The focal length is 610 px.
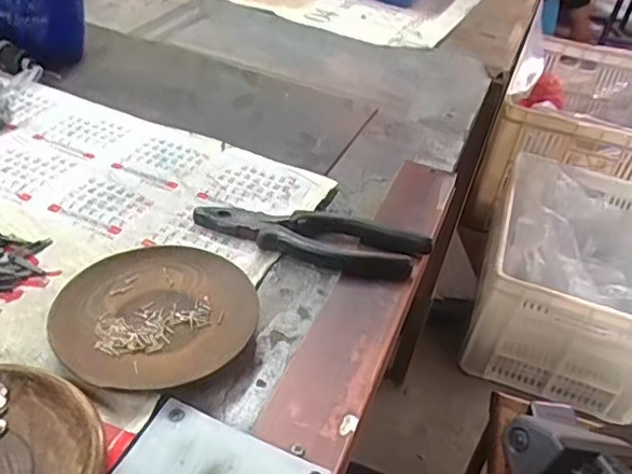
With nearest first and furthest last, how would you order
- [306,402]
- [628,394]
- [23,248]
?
[306,402], [23,248], [628,394]

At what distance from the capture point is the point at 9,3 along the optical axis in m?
0.591

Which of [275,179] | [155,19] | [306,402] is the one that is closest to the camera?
[306,402]

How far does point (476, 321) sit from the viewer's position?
3.755 feet

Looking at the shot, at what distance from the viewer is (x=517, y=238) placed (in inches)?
45.09

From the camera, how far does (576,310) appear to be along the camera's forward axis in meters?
1.058

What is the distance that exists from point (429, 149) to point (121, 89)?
0.304m

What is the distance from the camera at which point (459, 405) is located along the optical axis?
118.1 cm

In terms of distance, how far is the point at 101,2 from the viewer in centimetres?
82.0

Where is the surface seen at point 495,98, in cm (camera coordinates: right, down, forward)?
(24.1, -18.6, 82.3)

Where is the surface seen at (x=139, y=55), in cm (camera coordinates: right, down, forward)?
(-19.1, -19.7, 66.5)

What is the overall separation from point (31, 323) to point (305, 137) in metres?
0.308

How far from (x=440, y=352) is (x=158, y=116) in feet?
2.759

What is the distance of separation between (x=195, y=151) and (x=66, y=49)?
232 millimetres

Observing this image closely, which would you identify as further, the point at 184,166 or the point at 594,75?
the point at 594,75

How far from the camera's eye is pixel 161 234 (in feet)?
1.448

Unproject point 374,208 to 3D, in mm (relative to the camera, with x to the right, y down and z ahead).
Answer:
(47, -23, 493)

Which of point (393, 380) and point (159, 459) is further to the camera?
point (393, 380)

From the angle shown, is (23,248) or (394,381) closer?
(23,248)

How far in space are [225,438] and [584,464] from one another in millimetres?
169

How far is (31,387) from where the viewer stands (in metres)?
0.315

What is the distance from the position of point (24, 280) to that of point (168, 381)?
13.6cm

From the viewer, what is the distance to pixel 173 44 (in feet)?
2.388
